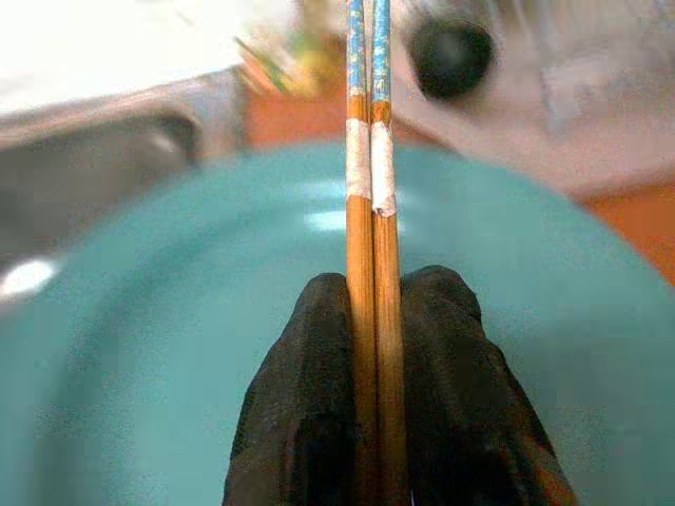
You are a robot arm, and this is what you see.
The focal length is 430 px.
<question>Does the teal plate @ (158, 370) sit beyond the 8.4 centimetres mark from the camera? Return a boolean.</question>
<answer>True</answer>
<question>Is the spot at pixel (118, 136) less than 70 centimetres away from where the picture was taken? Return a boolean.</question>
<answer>True</answer>
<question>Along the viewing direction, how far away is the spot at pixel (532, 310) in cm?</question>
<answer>15.2</answer>
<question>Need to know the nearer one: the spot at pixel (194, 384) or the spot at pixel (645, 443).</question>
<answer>spot at pixel (645, 443)</answer>
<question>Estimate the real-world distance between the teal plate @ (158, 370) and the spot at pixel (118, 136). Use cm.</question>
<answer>30.4</answer>
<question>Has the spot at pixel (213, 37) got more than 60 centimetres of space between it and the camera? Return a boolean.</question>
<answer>False</answer>
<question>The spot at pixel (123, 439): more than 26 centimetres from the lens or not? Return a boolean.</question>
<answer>False</answer>
